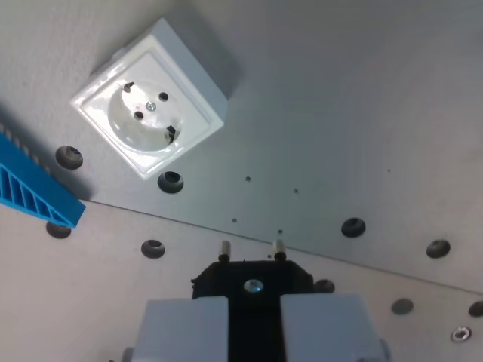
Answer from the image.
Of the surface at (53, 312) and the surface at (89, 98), the surface at (53, 312) is lower.
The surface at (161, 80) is 5 centimeters above the table.
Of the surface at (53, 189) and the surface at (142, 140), the surface at (53, 189) is lower.
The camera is 29 centimeters above the table.
